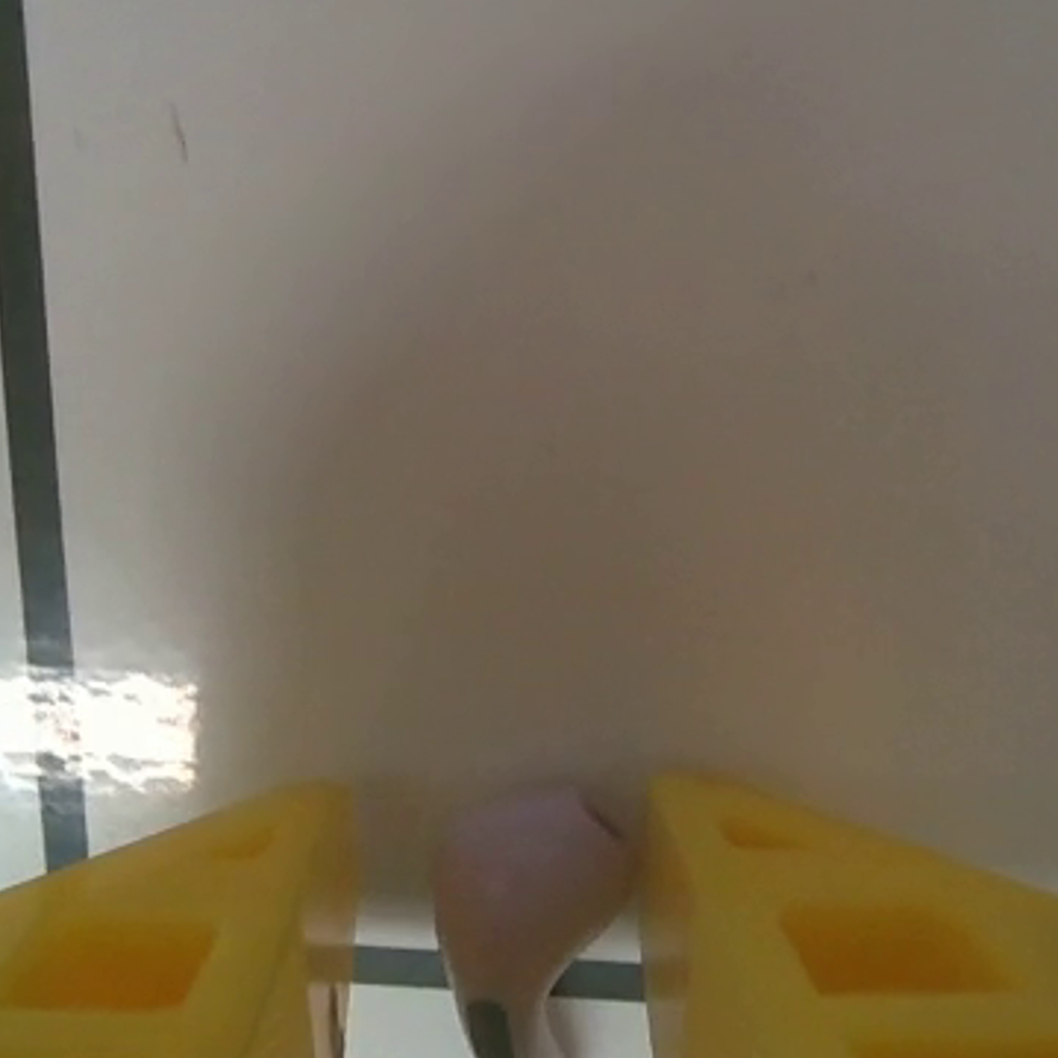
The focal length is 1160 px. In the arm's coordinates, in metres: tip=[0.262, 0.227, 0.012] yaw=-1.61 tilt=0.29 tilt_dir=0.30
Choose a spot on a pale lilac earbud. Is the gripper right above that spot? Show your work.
Pale lilac earbud: at (533, 868)
Going straight down, the gripper lands at: (495, 840)
Error right in the picture ≈ 0.003 m
Error up in the picture ≈ -0.002 m
Picture right, in the arm's axes = (cos(yaw), sin(yaw)) = (cos(-1.61), sin(-1.61)) = (-0.039, -0.999)
Picture up, in the arm's axes = (-sin(yaw), cos(yaw)) = (0.999, -0.039)
Move = error right · picture right + error up · picture up = 0.003 · (-0.039, -0.999) + (-0.002) · (0.999, -0.039) = (-0.002, -0.003) m
Goal = tip + move = (0.262, 0.227) + (-0.002, -0.003) = (0.260, 0.224) m
Length of the move = √((-0.002)² + (-0.003)²) = 0.004 m
Lined up (within 0.02 m)? 0.004 < 0.02, so yes
